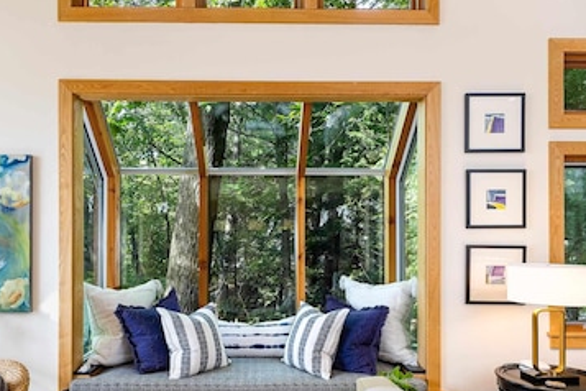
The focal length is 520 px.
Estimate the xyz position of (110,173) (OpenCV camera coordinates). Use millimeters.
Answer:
(-1434, -173, 3990)

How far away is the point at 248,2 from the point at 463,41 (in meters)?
1.34

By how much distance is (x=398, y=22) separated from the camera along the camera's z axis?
327 cm

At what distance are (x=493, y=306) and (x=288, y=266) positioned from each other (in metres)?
1.51

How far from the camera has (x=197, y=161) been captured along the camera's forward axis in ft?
13.2

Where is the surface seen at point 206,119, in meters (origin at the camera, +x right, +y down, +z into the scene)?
(-0.68, -0.58, 3.99)

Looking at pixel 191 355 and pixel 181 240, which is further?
pixel 181 240

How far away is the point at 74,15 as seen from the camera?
3043 millimetres

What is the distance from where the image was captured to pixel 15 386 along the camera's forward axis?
2.28m

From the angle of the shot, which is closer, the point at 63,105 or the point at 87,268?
the point at 63,105

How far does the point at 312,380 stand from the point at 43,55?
251cm

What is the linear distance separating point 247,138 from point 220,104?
1.10 ft

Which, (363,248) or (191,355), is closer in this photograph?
(191,355)

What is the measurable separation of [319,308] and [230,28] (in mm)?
2138

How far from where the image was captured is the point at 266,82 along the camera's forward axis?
3.16 meters

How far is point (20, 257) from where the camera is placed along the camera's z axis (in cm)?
297

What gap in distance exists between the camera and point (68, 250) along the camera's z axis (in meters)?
3.02

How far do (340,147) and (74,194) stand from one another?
6.68 feet

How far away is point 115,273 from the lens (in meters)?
3.94

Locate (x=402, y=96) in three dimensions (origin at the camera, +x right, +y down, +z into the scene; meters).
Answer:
(0.66, -0.60, 3.28)

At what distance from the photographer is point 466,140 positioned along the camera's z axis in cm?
329
